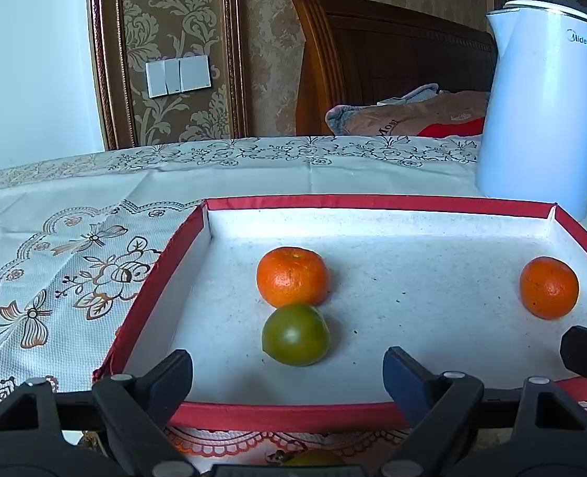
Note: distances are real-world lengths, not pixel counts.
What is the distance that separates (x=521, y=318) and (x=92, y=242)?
349 millimetres

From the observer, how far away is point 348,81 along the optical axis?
1193mm

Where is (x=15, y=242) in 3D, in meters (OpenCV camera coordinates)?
(-0.292, -0.001, 0.336)

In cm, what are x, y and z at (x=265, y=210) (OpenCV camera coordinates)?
(-2.2, -2.2, 31.0)

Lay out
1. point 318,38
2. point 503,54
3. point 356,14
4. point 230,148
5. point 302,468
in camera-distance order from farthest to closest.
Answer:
point 356,14 → point 318,38 → point 230,148 → point 503,54 → point 302,468

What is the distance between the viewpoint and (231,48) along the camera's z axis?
0.97 m

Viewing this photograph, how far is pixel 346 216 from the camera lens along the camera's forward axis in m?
0.31

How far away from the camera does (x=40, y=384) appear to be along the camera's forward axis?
8.2 centimetres

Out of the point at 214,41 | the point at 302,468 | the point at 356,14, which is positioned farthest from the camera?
the point at 356,14

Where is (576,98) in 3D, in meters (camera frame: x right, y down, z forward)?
(0.289, -0.149, 0.305)

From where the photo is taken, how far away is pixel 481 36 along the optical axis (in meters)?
2.00

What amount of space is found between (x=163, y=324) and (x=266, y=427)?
95mm

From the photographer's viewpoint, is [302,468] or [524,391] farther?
[524,391]

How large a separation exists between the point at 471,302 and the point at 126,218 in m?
0.32

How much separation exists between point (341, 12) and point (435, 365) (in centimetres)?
127.6

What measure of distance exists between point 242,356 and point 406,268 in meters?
0.14

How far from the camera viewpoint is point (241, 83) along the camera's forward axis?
1032mm

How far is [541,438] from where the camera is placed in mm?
59

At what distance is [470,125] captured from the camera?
3.894 ft

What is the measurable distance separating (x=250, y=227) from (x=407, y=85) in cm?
135.9

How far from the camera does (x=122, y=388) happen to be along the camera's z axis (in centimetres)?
8.7

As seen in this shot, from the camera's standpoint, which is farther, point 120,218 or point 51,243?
point 120,218

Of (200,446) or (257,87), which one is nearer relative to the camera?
(200,446)
